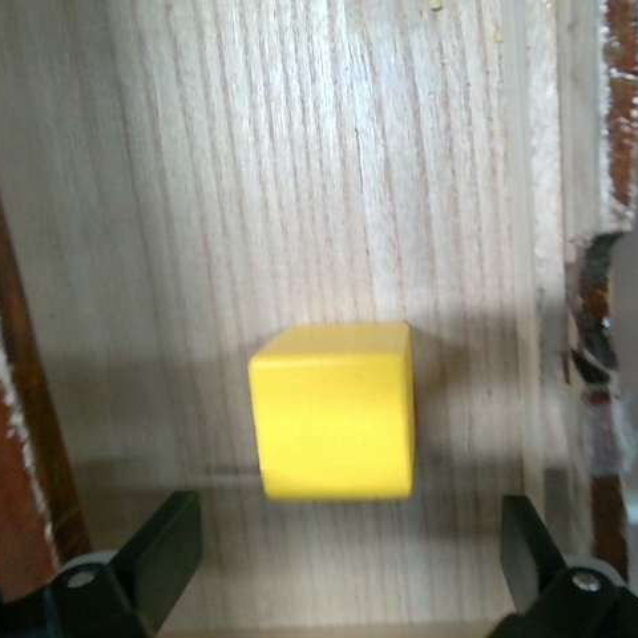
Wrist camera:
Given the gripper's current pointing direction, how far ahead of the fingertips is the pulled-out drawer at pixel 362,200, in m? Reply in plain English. Only counting the approach direction, the pulled-out drawer at pixel 362,200 is forward of the fingertip plane by 0.046 meters.
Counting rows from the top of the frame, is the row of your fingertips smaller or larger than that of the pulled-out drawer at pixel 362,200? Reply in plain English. The row number is larger for the fingertips.
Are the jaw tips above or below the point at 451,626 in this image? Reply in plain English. The jaw tips appear above the point at 451,626 in the image.
